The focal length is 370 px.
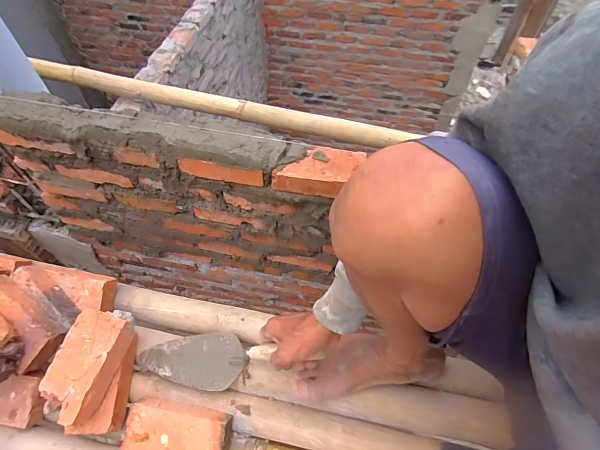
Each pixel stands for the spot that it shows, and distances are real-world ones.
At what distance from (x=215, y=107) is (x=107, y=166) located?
1.825ft

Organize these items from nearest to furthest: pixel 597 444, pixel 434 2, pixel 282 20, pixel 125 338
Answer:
1. pixel 597 444
2. pixel 125 338
3. pixel 434 2
4. pixel 282 20

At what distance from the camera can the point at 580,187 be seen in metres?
0.188

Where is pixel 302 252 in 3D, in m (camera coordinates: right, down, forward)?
(0.006, 0.062, 0.823)

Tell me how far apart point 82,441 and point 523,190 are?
28.47 inches

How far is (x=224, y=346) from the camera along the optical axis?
65.8 centimetres

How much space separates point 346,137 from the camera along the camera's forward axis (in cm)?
110.0

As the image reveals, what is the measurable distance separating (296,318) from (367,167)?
13.62 inches

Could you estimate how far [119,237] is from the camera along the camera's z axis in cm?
94.2

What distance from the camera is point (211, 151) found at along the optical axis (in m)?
0.632

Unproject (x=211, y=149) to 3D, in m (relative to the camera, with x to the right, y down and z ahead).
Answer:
(-0.152, -0.130, 0.632)

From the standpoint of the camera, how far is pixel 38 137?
0.684m

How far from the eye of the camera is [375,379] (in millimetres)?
580

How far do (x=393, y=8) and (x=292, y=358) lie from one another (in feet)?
7.931

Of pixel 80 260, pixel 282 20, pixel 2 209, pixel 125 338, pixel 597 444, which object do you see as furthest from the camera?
pixel 282 20

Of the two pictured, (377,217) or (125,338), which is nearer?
(377,217)

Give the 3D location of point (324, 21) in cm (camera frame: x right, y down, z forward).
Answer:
(16.5, -136.1, 247.2)

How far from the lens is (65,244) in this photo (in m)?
1.055

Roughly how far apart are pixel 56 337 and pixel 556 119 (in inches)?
28.58

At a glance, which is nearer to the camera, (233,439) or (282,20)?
(233,439)

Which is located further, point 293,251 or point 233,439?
point 293,251

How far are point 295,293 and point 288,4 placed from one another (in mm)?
2167

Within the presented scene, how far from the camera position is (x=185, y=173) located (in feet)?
2.243
